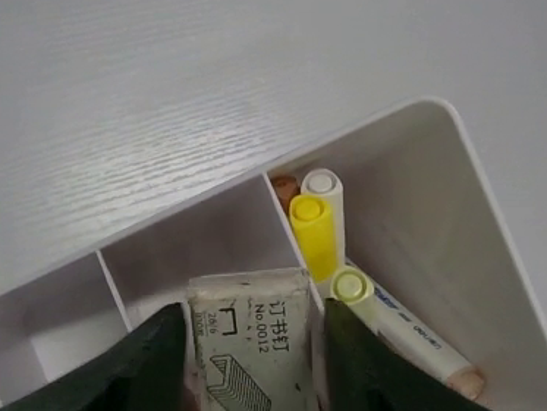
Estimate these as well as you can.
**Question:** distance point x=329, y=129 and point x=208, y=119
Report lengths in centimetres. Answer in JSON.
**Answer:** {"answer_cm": 6.1}

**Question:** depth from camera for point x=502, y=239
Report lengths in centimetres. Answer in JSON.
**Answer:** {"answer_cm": 15.6}

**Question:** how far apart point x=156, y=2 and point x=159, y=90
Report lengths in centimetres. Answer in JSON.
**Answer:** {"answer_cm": 4.5}

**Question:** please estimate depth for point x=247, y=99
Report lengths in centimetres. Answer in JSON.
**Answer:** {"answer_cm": 28.9}

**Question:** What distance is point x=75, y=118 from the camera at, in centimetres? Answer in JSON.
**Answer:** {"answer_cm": 27.0}

